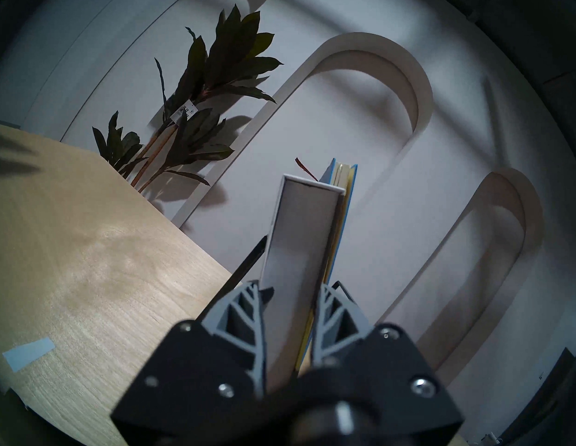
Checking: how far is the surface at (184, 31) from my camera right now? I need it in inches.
55.0 in

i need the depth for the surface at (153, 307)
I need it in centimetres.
22.4 cm

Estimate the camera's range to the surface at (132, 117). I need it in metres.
1.394 m

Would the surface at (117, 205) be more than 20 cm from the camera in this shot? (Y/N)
Y

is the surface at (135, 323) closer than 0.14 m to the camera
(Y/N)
N

